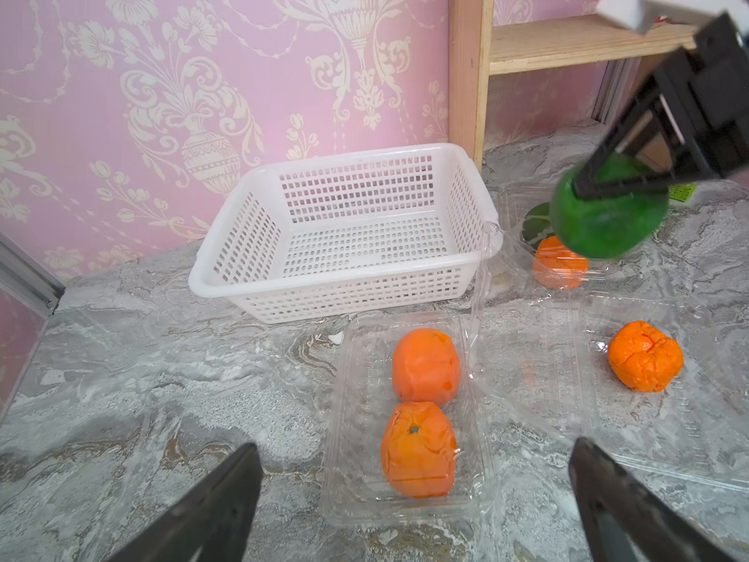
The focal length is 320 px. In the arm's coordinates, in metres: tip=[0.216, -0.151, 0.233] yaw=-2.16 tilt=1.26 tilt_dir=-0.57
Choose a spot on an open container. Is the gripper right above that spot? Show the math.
Open container: pixel (341, 437)
Going straight down, the gripper lands at: (431, 556)
Offset right in the picture ~ -0.090 m
Offset up in the picture ~ 0.089 m
Picture right, in the arm's axes = (cos(yaw), sin(yaw)) = (cos(-2.16), sin(-2.16)) = (-0.556, -0.831)
Picture up, in the arm's axes = (-sin(yaw), cos(yaw)) = (0.831, -0.556)
Move = offset right * picture right + offset up * picture up = -0.090 * (-0.556, -0.831) + 0.089 * (0.831, -0.556) = (0.124, 0.025) m
New position = tip + move = (0.216, -0.151) + (0.124, 0.025) = (0.340, -0.126) m
Distance to move = sqrt(0.124**2 + 0.025**2) = 0.126 m
Lined up (within 0.02 m)? 0.126 >= 0.02, so no
